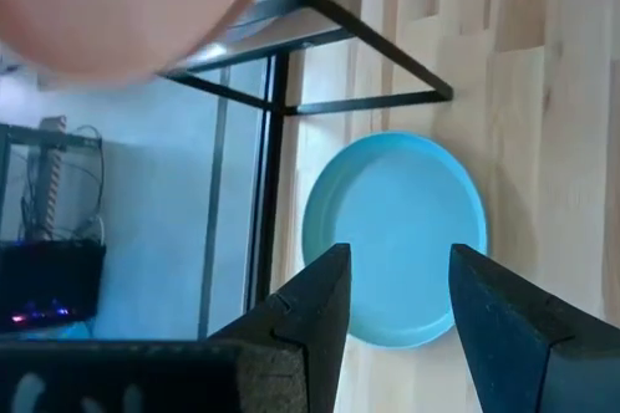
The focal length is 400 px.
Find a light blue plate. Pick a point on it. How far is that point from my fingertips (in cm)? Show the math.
Where the fingertips would meet: pixel (406, 262), depth ≈ 11.0 cm
Light blue plate: pixel (395, 239), depth ≈ 36.3 cm
Forward = object depth - fingertip depth = 36.3 - 11.0 = 25.3 cm
Right of the fingertips ≈ 1.4 cm
Down from the fingertips ≈ 2.3 cm
Distance = √(forward² + right² + down²) = √(25.3² + 1.4² + 2.3²) = 25.4 cm
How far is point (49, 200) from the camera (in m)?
2.711
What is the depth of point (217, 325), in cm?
183.0
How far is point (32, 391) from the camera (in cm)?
3.4
